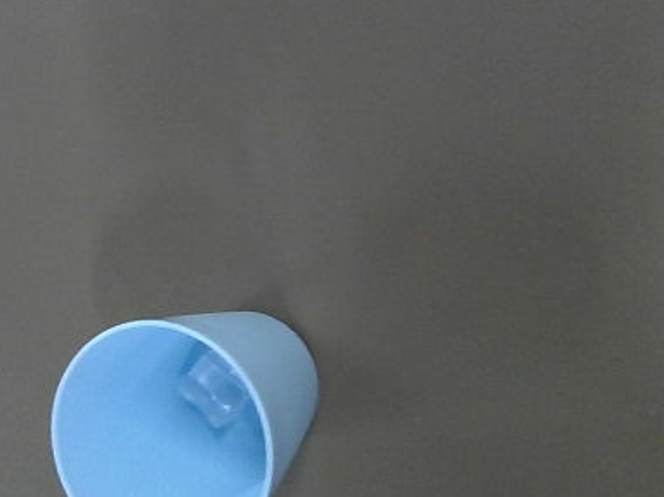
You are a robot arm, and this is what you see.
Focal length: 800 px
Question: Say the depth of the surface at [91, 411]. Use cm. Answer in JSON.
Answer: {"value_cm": 27.0}

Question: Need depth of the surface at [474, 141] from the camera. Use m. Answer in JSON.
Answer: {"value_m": 0.296}

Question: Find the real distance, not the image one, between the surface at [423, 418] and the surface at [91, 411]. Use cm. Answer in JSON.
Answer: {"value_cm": 12.3}

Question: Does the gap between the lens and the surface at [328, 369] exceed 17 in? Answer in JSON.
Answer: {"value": false}

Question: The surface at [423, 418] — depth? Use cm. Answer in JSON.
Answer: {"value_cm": 30.9}

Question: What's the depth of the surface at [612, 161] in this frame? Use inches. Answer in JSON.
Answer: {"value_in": 11.2}

